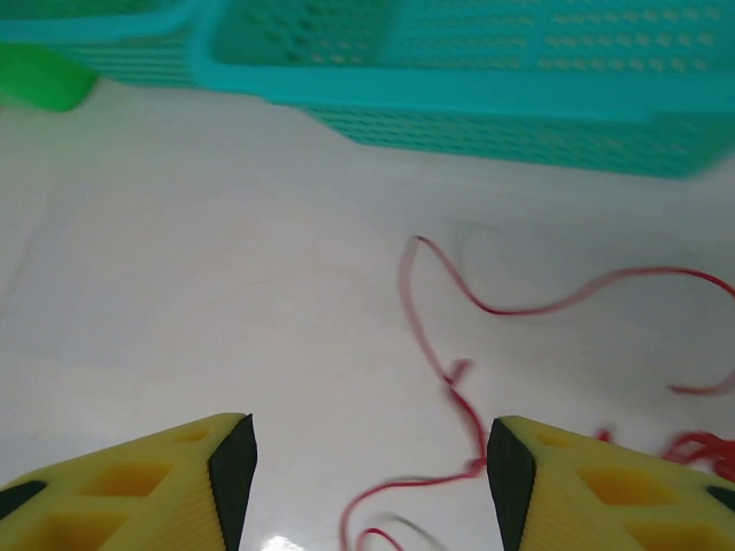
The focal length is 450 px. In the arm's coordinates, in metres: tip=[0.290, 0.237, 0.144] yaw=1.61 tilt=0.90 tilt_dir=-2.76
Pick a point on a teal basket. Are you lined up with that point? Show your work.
Teal basket: at (605, 85)
Spot straight below the gripper: (480, 443)
Error right in the picture ≈ 0.060 m
Error up in the picture ≈ 0.092 m
Picture right, in the arm's axes = (cos(yaw), sin(yaw)) = (cos(1.61), sin(1.61)) = (-0.039, 0.999)
Picture up, in the arm's axes = (-sin(yaw), cos(yaw)) = (-0.999, -0.039)
Move = error right * picture right + error up * picture up = 0.060 * (-0.039, 0.999) + 0.092 * (-0.999, -0.039) = (-0.094, 0.056) m
Goal = tip + move = (0.290, 0.237) + (-0.094, 0.056) = (0.196, 0.293) m
Distance to move = sqrt((-0.094)^2 + 0.056^2) = 0.109 m
Lined up (within 0.02 m)? 0.109 >= 0.02, so no
